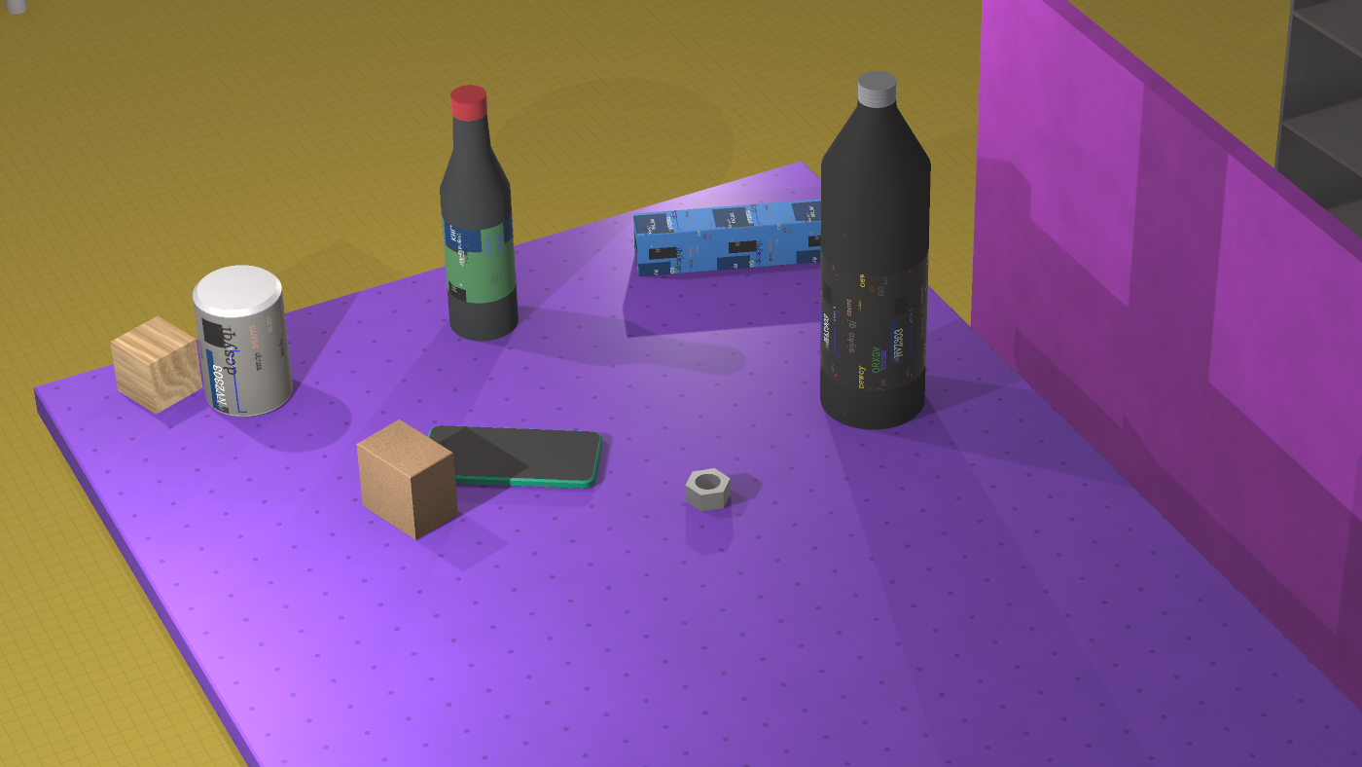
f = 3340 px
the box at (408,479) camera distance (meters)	2.64
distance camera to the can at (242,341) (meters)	2.76
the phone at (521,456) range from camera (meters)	2.74
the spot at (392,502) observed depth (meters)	2.67
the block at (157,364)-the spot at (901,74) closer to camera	block at (157,364)
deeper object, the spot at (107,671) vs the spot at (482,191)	spot at (107,671)
